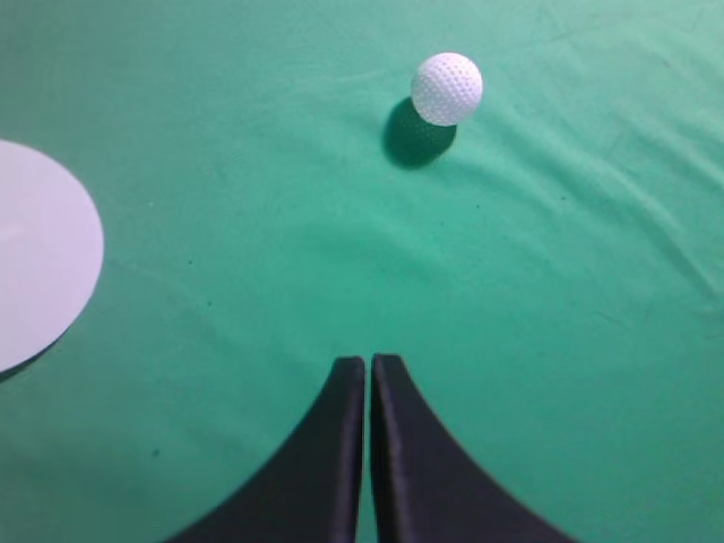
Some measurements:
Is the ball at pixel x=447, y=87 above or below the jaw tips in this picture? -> above
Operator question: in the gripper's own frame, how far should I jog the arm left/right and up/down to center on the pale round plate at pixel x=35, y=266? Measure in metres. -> 0.161 left / 0.031 down
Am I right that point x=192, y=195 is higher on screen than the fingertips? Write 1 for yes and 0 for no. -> 1
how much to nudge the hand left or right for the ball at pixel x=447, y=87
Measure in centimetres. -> 4.2 right
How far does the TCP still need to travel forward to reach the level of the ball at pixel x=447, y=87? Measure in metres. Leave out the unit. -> 0.208
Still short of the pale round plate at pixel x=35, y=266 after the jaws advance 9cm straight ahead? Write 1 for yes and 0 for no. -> 1
